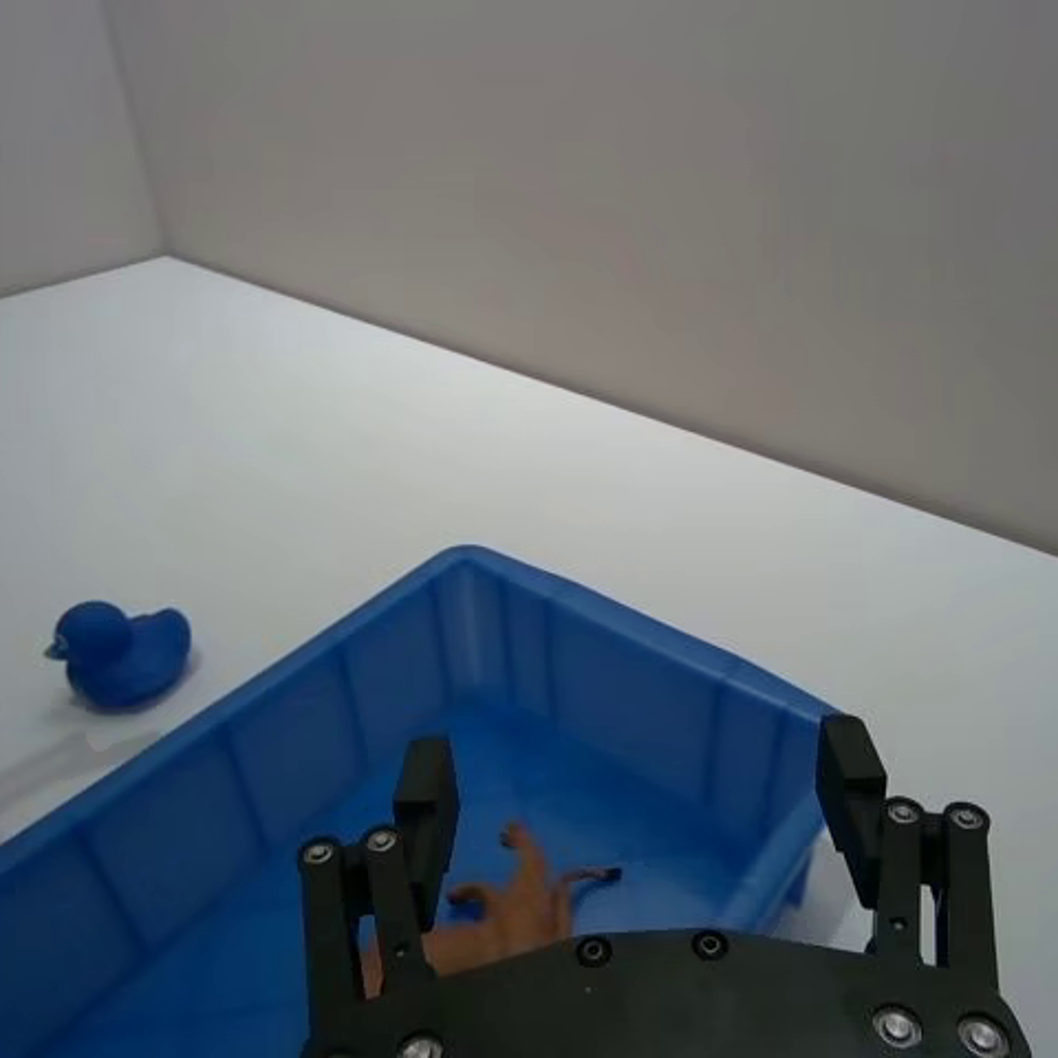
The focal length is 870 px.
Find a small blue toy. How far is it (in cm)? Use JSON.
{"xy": [122, 660], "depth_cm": 36.1}
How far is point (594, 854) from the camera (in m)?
0.31
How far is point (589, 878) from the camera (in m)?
0.30
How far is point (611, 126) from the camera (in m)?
0.52
